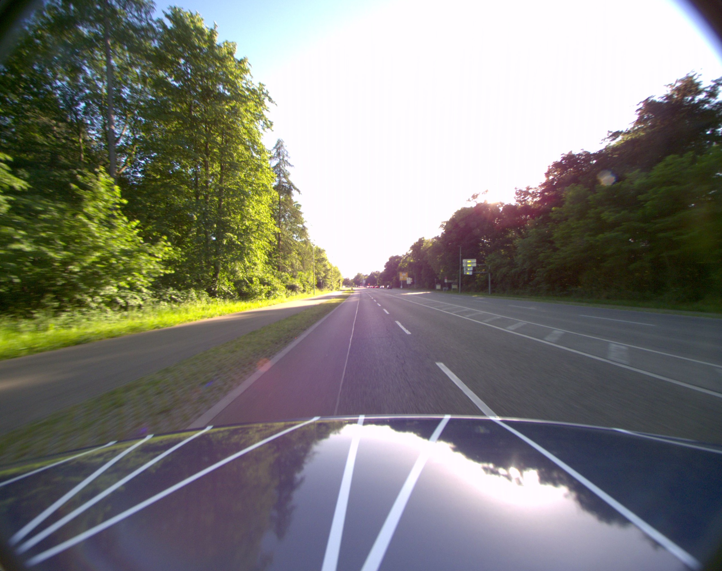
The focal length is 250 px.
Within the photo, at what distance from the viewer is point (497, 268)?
3301cm

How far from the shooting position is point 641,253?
17345mm

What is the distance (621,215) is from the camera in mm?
15984

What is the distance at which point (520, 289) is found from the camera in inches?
1220

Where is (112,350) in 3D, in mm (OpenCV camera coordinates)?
(-6762, 1687, 6865)

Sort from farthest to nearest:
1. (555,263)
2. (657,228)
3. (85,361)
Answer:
(555,263) > (657,228) > (85,361)

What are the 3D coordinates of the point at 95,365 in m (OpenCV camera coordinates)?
(-5.83, 1.69, 5.53)

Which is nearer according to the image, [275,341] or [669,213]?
[275,341]

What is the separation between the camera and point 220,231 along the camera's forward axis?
15.9m

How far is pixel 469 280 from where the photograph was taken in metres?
51.5

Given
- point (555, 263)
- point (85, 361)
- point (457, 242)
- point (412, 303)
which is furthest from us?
point (457, 242)

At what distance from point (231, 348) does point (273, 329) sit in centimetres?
275

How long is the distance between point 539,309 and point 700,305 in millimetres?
7669

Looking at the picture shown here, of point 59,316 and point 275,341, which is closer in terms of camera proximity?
point 275,341

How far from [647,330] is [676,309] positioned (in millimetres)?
9678

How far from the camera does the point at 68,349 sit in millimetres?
6757

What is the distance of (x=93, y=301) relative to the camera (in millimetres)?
9052

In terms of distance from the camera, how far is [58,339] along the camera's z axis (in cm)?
692

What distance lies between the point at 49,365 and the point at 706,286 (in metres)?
31.1

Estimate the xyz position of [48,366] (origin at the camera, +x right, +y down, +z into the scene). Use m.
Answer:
(-6.80, 1.70, 5.50)

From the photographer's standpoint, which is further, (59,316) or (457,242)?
(457,242)

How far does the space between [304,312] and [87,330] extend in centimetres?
935

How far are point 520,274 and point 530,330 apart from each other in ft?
79.2
